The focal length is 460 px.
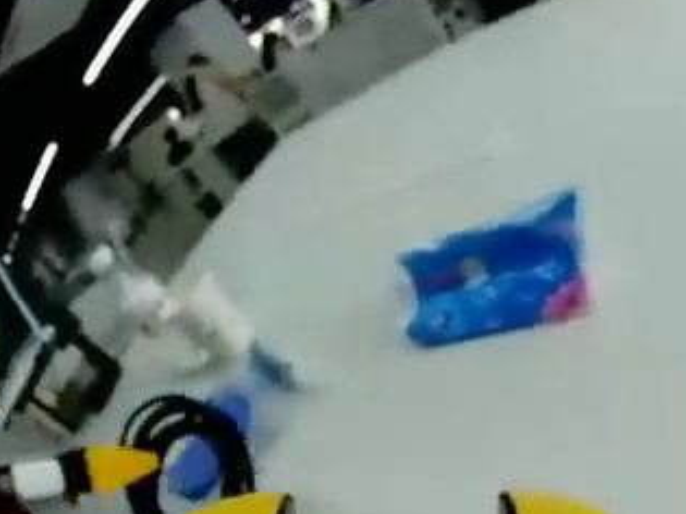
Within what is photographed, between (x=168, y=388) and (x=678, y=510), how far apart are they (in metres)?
0.548

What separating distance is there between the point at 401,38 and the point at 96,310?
177.8cm

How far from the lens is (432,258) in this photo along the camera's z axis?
0.308 m

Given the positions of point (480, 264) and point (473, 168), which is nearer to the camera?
point (480, 264)

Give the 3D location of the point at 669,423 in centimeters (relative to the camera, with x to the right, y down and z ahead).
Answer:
(13.9, 7.0, 15.2)

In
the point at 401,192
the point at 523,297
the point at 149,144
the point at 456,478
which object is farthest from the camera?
the point at 149,144

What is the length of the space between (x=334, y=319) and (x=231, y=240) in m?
0.476

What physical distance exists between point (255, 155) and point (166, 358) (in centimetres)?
327.8

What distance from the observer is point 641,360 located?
0.184 metres

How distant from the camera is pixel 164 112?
3.908m

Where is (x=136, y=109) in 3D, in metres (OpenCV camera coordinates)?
(-1.981, -1.414, 3.953)

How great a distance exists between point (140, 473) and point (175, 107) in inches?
163.80

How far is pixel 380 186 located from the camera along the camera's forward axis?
1.800 feet

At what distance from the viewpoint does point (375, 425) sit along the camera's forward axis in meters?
0.273

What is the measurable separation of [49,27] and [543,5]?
3.468m

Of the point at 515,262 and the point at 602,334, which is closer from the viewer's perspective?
the point at 602,334

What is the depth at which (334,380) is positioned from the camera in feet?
1.096

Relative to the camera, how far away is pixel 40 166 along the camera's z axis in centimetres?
402.3

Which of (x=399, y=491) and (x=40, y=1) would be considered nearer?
(x=399, y=491)

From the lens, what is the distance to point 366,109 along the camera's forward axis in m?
0.898

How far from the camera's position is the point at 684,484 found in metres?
0.128

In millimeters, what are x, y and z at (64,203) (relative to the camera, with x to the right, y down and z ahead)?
(-2962, -606, 4255)

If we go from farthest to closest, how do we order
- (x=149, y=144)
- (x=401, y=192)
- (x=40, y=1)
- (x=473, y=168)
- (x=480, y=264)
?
(x=149, y=144), (x=40, y=1), (x=401, y=192), (x=473, y=168), (x=480, y=264)
